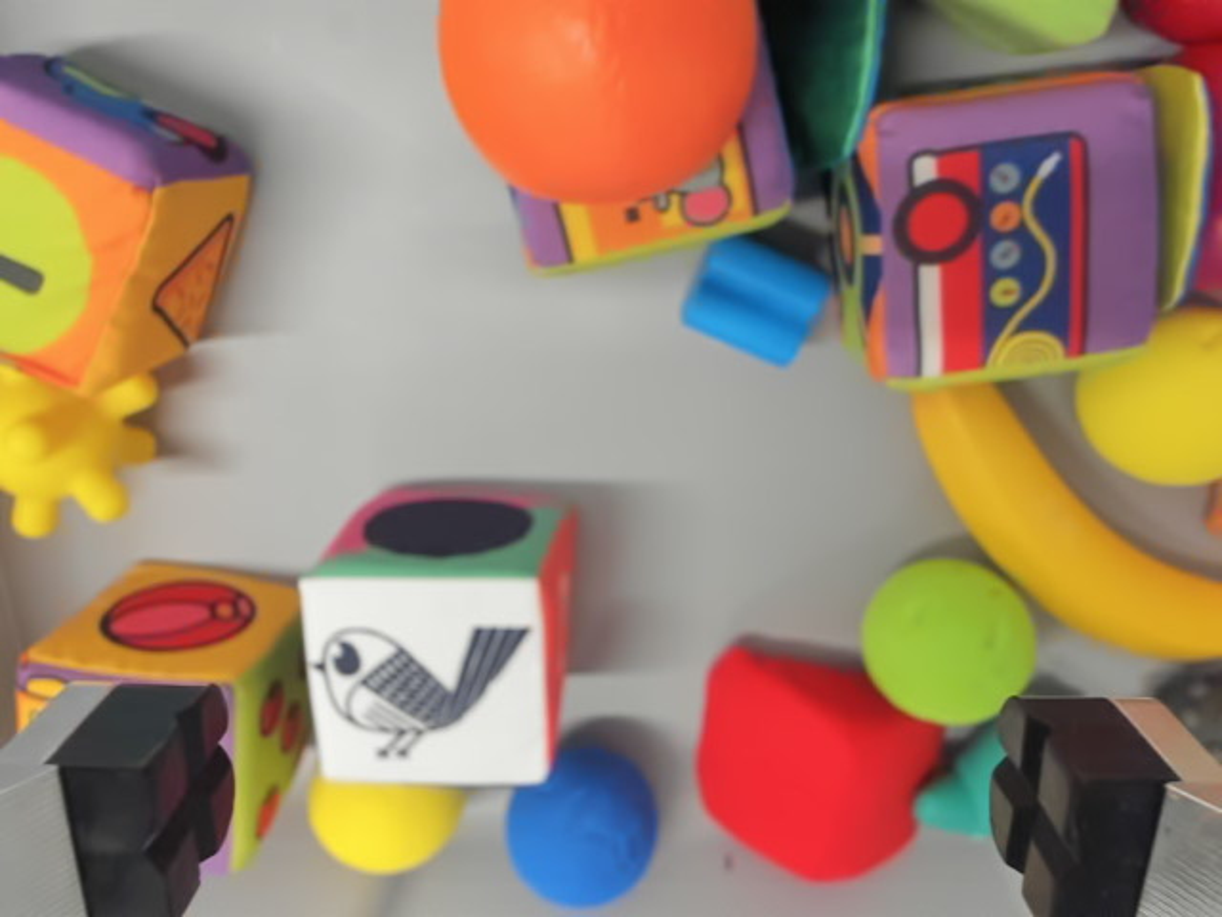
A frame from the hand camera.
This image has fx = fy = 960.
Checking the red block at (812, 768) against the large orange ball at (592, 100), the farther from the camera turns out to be the red block.
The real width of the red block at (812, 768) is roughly 9 cm.
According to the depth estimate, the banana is 35 cm from the camera.
